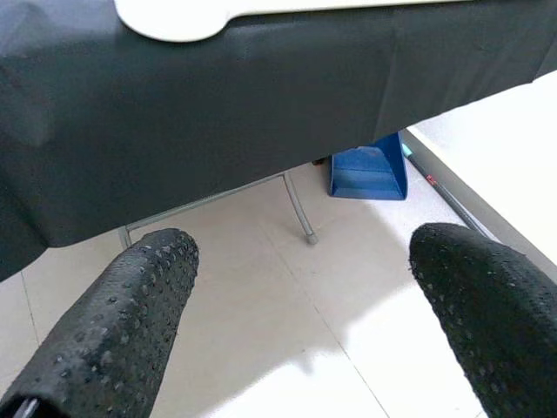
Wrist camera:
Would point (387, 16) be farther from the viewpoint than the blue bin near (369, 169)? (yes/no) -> No.
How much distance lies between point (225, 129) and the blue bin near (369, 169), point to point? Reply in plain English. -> It's about 0.797 metres.
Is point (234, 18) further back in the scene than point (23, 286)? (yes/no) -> No.
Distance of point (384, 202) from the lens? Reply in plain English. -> The depth is 1.048 metres.
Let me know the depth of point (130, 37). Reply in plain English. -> I'd estimate 0.197 metres.
